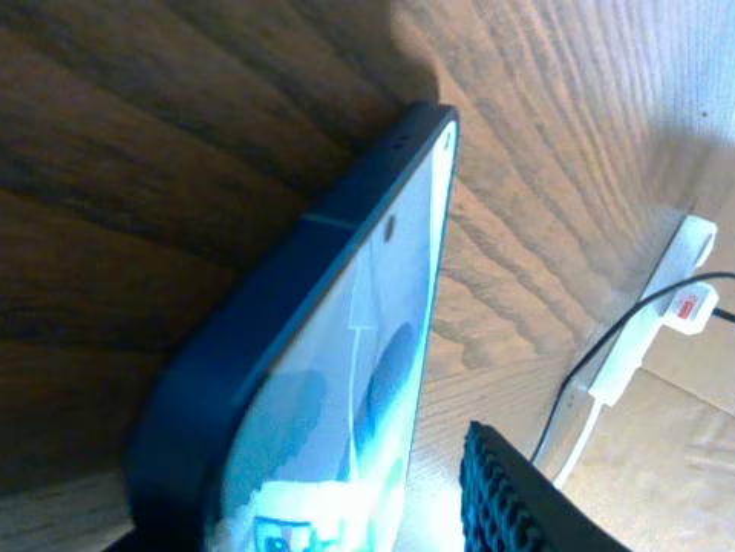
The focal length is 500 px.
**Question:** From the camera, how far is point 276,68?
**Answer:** Roughly 2.4in

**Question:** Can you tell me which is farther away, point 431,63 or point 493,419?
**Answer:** Point 493,419

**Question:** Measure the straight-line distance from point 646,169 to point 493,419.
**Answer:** Roughly 5.8in

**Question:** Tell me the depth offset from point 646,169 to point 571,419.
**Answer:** Roughly 10.0in

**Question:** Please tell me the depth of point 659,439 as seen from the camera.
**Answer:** Roughly 31.8in

